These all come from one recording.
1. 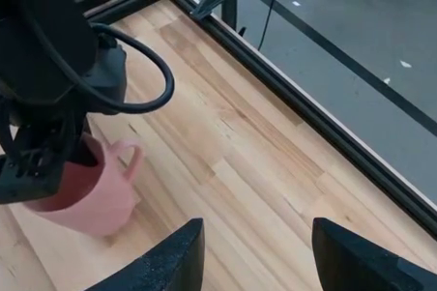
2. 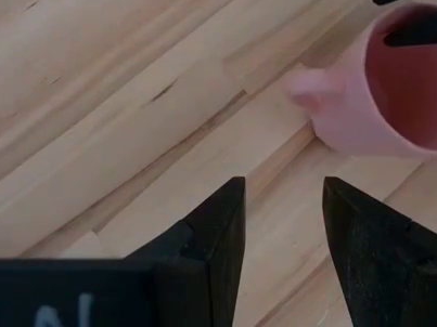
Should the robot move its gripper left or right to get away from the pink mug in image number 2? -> Left
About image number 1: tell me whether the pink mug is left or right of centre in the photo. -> Left
